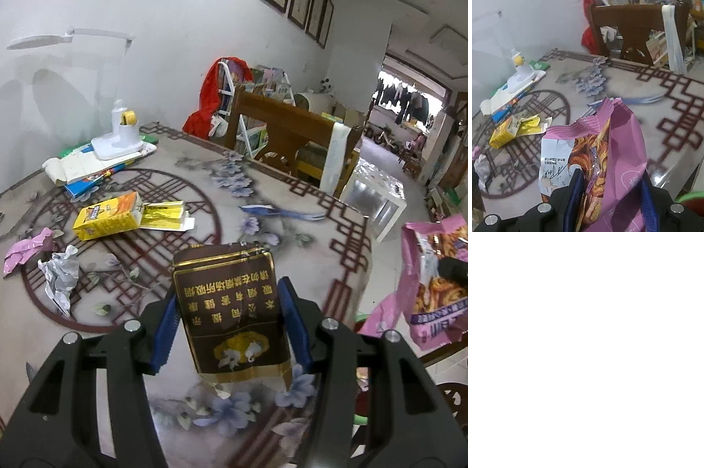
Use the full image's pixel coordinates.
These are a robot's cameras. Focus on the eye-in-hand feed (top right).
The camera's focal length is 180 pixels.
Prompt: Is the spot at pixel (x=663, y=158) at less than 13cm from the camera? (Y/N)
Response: N

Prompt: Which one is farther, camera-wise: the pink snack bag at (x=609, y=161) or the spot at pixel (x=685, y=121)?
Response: spot at pixel (x=685, y=121)

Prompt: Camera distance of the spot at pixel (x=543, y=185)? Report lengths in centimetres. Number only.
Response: 13.2

